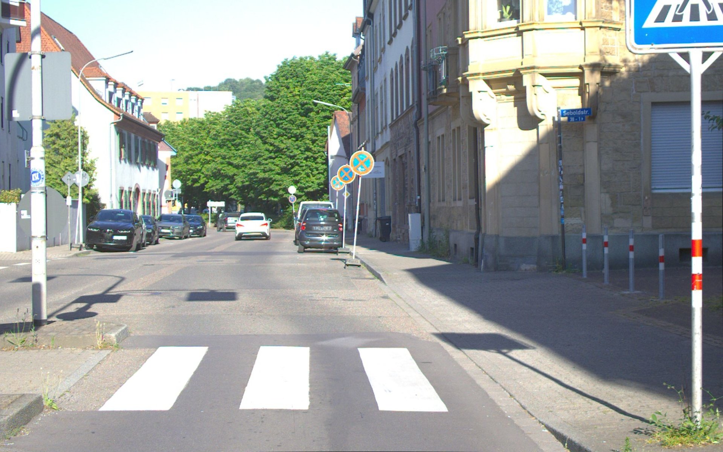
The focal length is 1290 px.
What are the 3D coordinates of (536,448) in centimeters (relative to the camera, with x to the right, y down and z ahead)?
(113, 143, 818)

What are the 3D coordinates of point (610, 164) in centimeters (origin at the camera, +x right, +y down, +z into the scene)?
(501, -114, 2570)

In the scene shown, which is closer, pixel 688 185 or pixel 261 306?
pixel 261 306

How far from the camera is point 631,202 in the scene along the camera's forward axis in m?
25.7

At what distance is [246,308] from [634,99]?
34.7 ft

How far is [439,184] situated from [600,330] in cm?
2312

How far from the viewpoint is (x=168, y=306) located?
19423mm

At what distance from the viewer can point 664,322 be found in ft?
50.9

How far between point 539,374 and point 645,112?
14.9m

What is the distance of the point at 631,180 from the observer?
2572cm

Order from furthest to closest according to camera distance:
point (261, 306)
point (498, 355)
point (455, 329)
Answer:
point (261, 306) > point (455, 329) > point (498, 355)

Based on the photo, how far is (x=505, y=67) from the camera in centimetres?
2621

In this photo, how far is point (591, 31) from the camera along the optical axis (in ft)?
83.2

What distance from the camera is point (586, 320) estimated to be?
16.2 meters

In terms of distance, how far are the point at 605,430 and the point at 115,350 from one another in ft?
20.3

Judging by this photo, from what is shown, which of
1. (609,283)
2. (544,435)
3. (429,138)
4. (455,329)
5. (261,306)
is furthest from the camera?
(429,138)

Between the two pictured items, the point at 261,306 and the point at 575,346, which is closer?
the point at 575,346

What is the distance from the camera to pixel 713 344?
13.0 meters

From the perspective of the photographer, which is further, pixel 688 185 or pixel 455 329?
pixel 688 185

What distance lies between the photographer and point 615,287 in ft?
69.7

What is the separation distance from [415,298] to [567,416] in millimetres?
11376

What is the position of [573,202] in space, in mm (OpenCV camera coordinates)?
(4255, -378, 25567)

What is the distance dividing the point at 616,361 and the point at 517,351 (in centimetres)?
132
